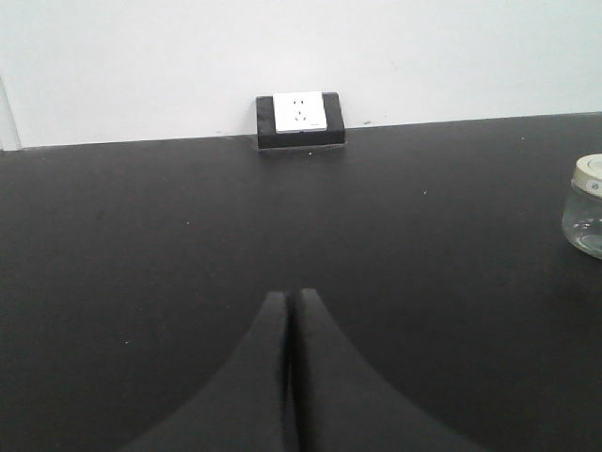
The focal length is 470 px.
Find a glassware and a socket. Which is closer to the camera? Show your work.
Glassware: at (588, 206), depth ≈ 41.6 cm
Socket: at (299, 119), depth ≈ 76.7 cm
Comparison: 41.6 < 76.7
Answer: glassware
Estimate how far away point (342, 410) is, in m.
0.068
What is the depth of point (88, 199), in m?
0.608
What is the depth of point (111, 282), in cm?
43.4
